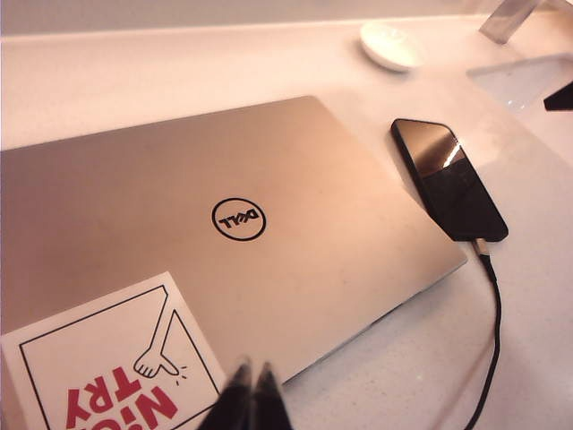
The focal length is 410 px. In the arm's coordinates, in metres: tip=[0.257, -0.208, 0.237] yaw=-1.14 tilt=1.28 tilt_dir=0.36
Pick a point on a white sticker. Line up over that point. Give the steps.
White sticker: pixel (107, 367)
Going straight down, the gripper lands: below the picture
Offset right in the picture ≈ -0.056 m
Offset up in the picture ≈ 0.051 m
Picture right, in the arm's axes = (cos(yaw), sin(yaw)) = (cos(-1.14), sin(-1.14)) = (0.418, -0.909)
Picture up, in the arm's axes = (-sin(yaw), cos(yaw)) = (0.909, 0.418)
Move = offset right × picture right + offset up × picture up = -0.056 × (0.418, -0.909) + 0.051 × (0.909, 0.418) = (0.023, 0.072) m
Goal = tip + move = (0.257, -0.208) + (0.023, 0.072) = (0.280, -0.136) m
Distance to move = √(0.023² + 0.072²) = 0.076 m
Already lined up (within 0.02 m)? 0.076 ≥ 0.02, so no
